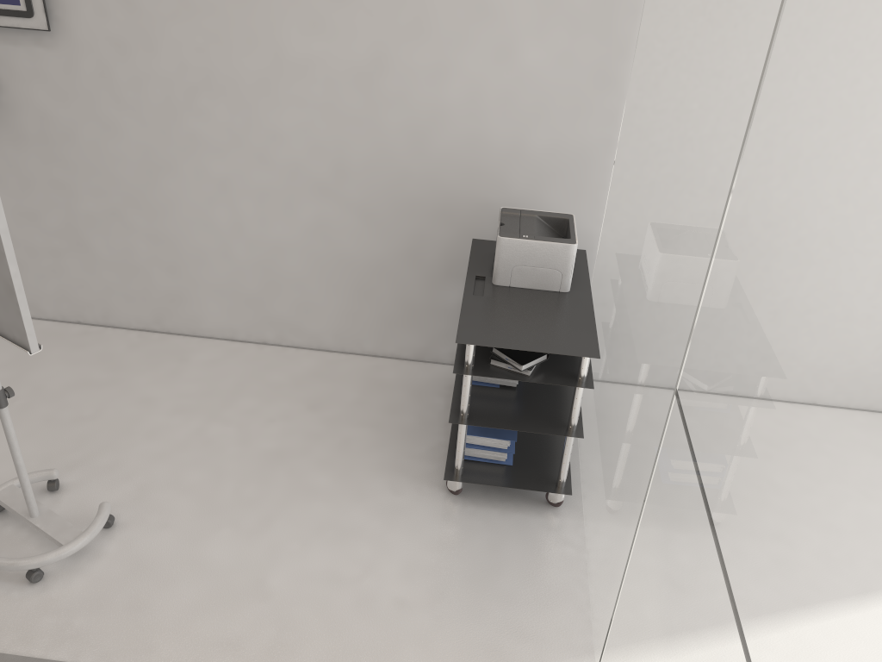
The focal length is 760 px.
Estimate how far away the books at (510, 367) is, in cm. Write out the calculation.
Endpoints: (490, 363), (532, 371)
Real size ~ 18.1 cm
Size in pixels = sqrt((532 - 490)**2 + (371 - 363)**2) = 43 px
Distance from the camera = focal length * real size / size in pixels = 760 * 18.1 / 43 = 319.9 cm
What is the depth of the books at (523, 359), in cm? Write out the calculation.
Endpoints: (492, 352), (547, 357)
Real size ~ 22.9 cm
Size in pixels = sqrt((547 - 492)**2 + (357 - 352)**2) = 55 px
Distance from the camera = focal length * real size / size in pixels = 760 * 22.9 / 55 = 316.4 cm
